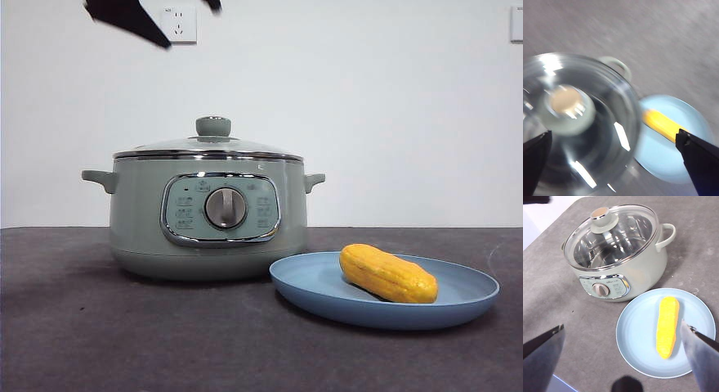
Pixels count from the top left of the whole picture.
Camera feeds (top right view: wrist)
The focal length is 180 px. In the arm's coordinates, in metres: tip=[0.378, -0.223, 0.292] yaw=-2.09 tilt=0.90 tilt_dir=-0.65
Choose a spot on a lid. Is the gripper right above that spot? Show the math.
Lid: at (603, 134)
Going straight down, the gripper lands at: (598, 172)
Gap right in the picture ≈ 0.011 m
Gap up in the picture ≈ 0.079 m
Picture right, in the arm's axes = (cos(yaw), sin(yaw)) = (cos(-2.09), sin(-2.09)) = (-0.496, -0.868)
Picture up, in the arm's axes = (-sin(yaw), cos(yaw)) = (0.868, -0.496)
Move = gap right × picture right + gap up × picture up = 0.011 × (-0.496, -0.868) + 0.079 × (0.868, -0.496) = (0.063, -0.049) m
Target = tip + move = (0.378, -0.223) + (0.063, -0.049) = (0.441, -0.272) m
Length of the move = √(0.063² + (-0.049)²) = 0.080 m
Lined up (within 0.02 m)? 0.080 ≥ 0.02, so no
